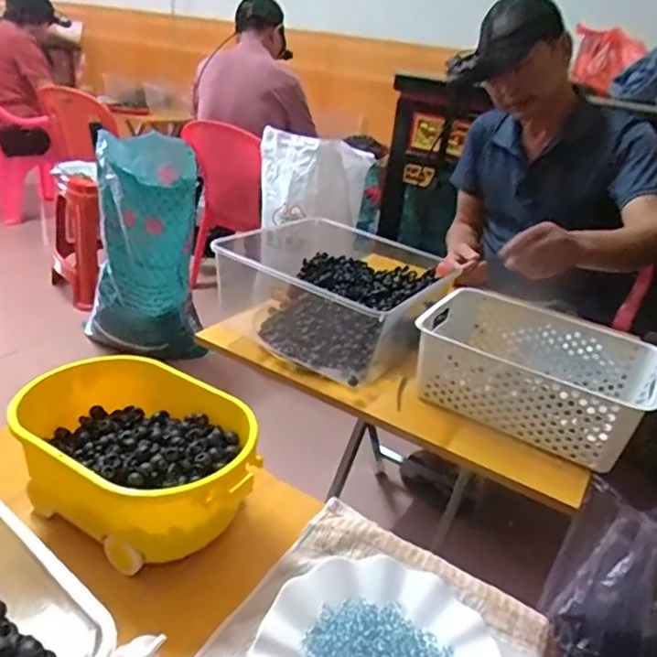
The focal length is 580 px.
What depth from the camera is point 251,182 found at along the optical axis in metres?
2.015

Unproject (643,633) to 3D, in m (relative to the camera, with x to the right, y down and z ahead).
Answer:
(0.524, 0.508, 0.962)

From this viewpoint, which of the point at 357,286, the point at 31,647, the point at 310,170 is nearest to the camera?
the point at 31,647

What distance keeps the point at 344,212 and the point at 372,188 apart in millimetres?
302

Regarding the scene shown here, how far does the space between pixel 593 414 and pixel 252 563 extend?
1.420ft

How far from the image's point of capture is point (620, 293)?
122.9 centimetres

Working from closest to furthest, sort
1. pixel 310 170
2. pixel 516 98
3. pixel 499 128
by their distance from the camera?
pixel 516 98
pixel 499 128
pixel 310 170

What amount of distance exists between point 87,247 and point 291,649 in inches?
69.15

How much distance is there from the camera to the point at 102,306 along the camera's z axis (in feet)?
5.444

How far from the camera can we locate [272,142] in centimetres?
157.9

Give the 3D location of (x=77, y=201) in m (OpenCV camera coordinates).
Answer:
(-0.849, -0.428, 1.954)

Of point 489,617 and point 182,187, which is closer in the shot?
point 489,617

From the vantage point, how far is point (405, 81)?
157.3 centimetres

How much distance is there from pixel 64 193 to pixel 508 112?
150.0 centimetres

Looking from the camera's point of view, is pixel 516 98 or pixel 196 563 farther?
pixel 516 98

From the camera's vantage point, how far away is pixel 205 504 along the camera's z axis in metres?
0.476

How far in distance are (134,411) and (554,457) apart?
0.515m

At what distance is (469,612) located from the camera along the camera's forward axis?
0.487m

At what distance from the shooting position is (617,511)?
950 millimetres

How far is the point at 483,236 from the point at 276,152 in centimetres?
59.2

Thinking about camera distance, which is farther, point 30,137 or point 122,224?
point 30,137

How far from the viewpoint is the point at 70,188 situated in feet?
6.442

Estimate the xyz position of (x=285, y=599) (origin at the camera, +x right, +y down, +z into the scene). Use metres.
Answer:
(-0.035, 0.221, 0.471)
